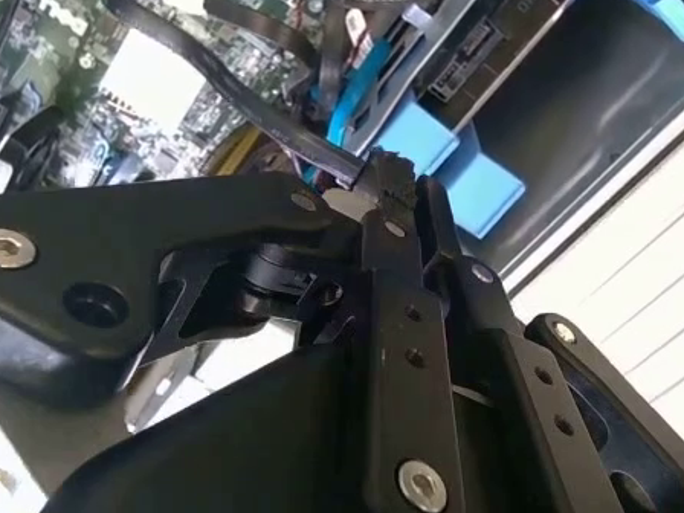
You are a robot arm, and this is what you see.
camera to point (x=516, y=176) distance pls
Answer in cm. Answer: roughly 20.2 cm
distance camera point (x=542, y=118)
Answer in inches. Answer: roughly 10.0 in
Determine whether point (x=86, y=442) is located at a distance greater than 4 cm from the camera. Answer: yes
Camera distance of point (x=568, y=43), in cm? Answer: roughly 27.1 cm
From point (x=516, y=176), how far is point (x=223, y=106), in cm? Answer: roughly 18.9 cm
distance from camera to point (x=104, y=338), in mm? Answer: roughly 69 mm
